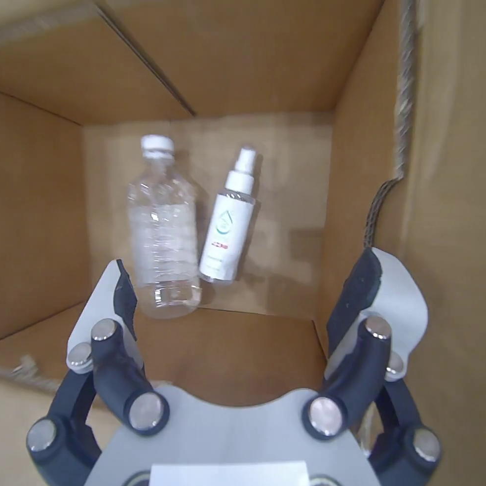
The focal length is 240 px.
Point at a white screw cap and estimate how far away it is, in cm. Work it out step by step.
Position in the image: (157, 143)
Opposite edges: (141, 145), (174, 145)
Size in pixels = 174 − 141 = 33 px
Real size ≈ 3.0 cm
Distance = focal length × real size ÷ size in pixels = 240 × 3.0 ÷ 33 = 21.8 cm
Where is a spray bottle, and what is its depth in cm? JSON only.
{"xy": [228, 222], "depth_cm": 21.5}
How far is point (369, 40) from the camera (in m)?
0.12
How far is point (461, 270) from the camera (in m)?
0.08
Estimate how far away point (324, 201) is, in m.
0.25
